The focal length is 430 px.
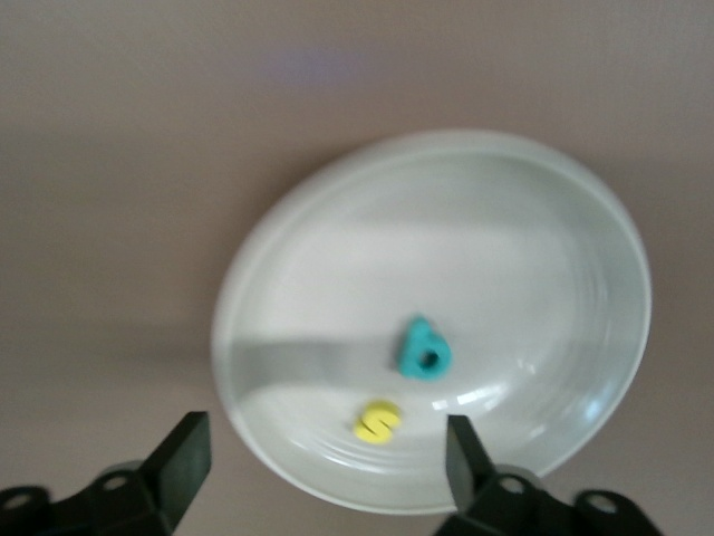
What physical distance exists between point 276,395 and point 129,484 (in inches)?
4.33

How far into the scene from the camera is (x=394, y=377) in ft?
0.742

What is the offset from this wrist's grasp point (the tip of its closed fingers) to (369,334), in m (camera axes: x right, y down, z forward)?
(0.016, -0.028, 0.050)

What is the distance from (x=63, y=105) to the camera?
0.551ft

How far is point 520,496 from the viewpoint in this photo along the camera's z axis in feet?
0.334

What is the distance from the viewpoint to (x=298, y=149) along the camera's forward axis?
181 millimetres

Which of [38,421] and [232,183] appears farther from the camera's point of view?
[38,421]

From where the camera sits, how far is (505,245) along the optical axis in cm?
20.0

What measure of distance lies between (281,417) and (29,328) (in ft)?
0.419

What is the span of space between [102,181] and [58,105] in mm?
32

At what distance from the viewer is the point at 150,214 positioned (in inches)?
7.37

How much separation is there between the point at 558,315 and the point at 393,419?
0.102 meters

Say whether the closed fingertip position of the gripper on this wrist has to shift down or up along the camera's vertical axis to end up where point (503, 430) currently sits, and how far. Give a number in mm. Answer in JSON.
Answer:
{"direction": "down", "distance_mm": 31}

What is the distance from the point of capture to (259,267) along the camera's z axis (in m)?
0.179

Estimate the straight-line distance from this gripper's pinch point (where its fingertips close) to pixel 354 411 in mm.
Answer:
70

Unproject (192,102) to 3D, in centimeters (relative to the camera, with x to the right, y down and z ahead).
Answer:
(-6.7, -6.7, 17.1)

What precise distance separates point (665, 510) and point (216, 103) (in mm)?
369

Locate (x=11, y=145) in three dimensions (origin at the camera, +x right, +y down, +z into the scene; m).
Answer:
(-0.140, -0.050, 0.172)

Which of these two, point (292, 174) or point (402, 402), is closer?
point (292, 174)

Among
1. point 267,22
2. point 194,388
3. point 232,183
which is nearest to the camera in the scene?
point 267,22

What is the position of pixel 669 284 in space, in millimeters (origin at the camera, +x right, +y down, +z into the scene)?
(161, 7, 222)

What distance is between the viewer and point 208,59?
0.544 feet

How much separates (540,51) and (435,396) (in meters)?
0.171

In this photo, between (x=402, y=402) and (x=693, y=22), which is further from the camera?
(x=402, y=402)

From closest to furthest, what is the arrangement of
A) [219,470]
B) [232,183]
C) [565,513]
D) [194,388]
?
[565,513] → [232,183] → [194,388] → [219,470]

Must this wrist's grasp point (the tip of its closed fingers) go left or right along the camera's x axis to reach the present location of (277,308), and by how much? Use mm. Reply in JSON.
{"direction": "left", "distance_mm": 27}

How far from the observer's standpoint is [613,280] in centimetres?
20.2
